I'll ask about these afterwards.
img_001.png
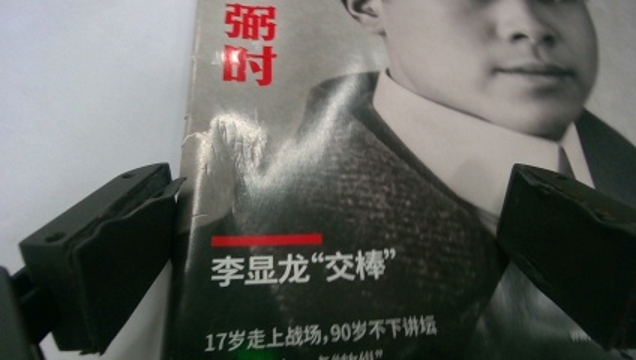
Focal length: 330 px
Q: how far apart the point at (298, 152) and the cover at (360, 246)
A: Estimated: 3.2 cm.
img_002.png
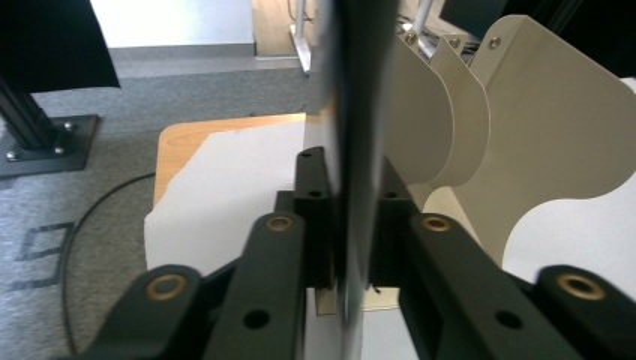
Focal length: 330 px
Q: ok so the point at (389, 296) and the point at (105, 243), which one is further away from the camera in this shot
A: The point at (105, 243) is further.
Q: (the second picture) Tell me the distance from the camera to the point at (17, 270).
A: The camera is 89.5 cm from the point at (17, 270).
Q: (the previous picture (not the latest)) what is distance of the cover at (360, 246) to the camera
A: Roughly 8.7 cm from the viewpoint.
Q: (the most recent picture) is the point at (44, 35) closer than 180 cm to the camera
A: yes
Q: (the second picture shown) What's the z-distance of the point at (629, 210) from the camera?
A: Roughly 35.4 cm from the viewpoint.
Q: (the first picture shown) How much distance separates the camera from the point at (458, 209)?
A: Depth: 9.5 cm.
